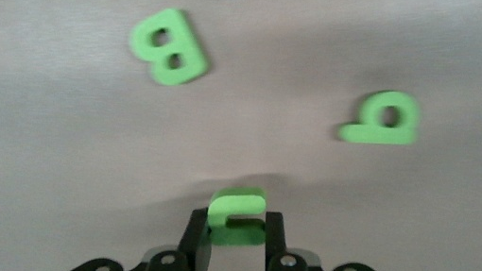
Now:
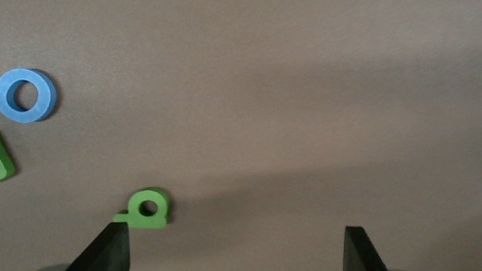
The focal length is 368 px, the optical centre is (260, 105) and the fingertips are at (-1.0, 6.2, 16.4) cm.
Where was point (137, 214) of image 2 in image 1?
[374, 125]
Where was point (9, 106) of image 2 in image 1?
out of view
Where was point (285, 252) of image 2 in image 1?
out of view
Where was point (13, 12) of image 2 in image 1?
out of view
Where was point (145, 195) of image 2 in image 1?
[387, 99]
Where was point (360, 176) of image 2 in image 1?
out of view
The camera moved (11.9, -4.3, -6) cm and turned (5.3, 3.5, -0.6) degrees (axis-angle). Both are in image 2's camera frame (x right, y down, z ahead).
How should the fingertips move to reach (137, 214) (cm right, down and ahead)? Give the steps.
In image 1: (374, 125)
Lens distortion: small
Corrected for the turn = (374, 125) rotated by (-5.3, -3.5, 0.6) degrees = (350, 160)
Shift in x = 350 - 137 = 213 px
Pixels from centre = 350 - 260 = 90 px
Depth = (focal length * move right - pixels from centre * move ahead) / shift = (368 * 11.9 - 90 * (-6)) / 213 = (4379.2 - (-540)) / 213 = 4919.2 / 213 = 23.1 cm
Right of the camera = (x - centre x) * depth / focal length = (137 - 260) * 23.1 / 368 = -7.7 cm
Down from the camera = (y - centre y) * depth / focal length = (214 - 105) * 23.1 / 368 = 6.8 cm
Offset = (right, down, depth) - fingertips = (-7.7, 6.8, 23.1) - (-1.0, 6.2, 16.4) = (-6.7, 0.6, 6.7) cm
Would closing now pinch that exact spot? no
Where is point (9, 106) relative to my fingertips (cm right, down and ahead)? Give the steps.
In image 1: out of view, so can't triangulate
Depth by eye ~ 21.5 cm
Right of the camera = (x - centre x) * depth / focal length = (9 - 260) * 21.5 / 368 = -14.7 cm
Down from the camera = (y - centre y) * depth / focal length = (106 - 105) * 21.5 / 368 = 0.1 cm
Offset = (right, down, depth) - fingertips = (-14.7, 0.1, 21.5) - (-1.0, 6.2, 16.4) = (-13.7, -6.1, 5.1) cm
Would closing now pinch that exact spot? no
